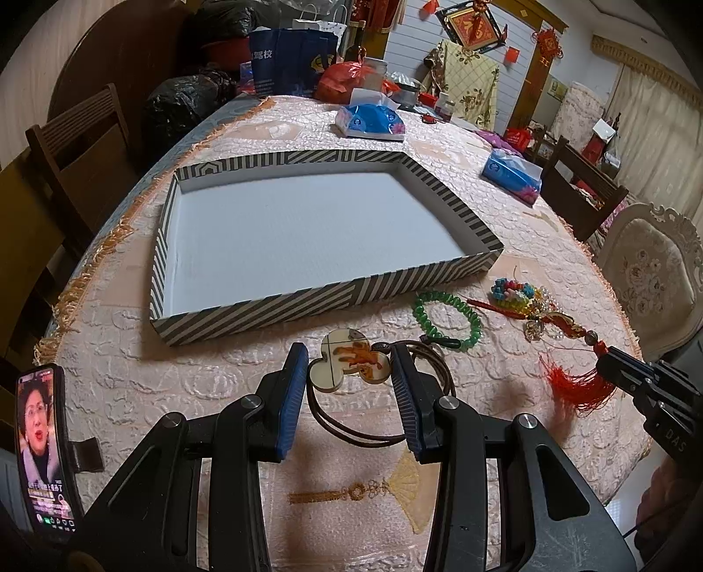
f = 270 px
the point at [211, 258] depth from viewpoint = 9 inches
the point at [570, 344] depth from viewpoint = 9 inches
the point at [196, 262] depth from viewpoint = 9 inches
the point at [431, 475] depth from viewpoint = 6 inches
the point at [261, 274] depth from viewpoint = 9 inches
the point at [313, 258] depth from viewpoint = 10 inches
